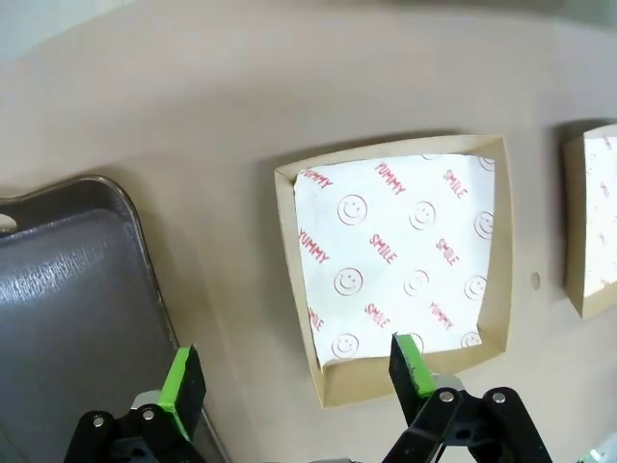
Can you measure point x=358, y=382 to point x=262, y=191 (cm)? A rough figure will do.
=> Just about 13 cm.
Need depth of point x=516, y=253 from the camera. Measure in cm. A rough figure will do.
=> Approximately 22 cm.
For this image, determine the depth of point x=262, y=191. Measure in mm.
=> 198 mm from the camera.
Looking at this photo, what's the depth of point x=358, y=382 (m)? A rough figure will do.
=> Its depth is about 0.21 m.
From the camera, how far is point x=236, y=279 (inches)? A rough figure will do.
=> Looks like 8 in.
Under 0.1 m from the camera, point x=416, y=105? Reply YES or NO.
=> NO
